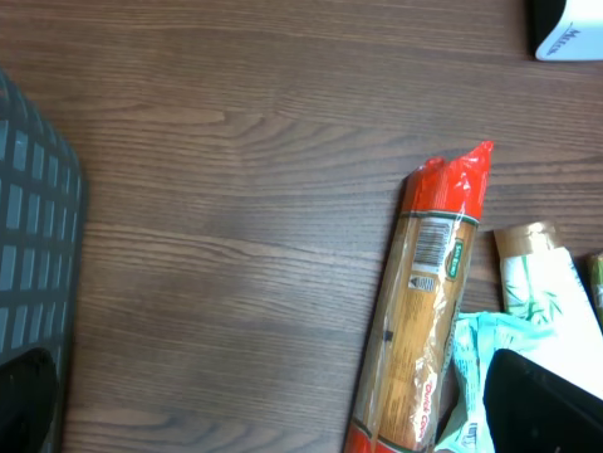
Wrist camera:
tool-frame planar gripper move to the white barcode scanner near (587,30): right: 284mm / up: 71mm
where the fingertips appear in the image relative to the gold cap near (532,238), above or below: below
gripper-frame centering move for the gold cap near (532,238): right: 226mm / down: 87mm
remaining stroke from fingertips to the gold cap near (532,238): 234mm
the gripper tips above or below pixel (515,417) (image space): above
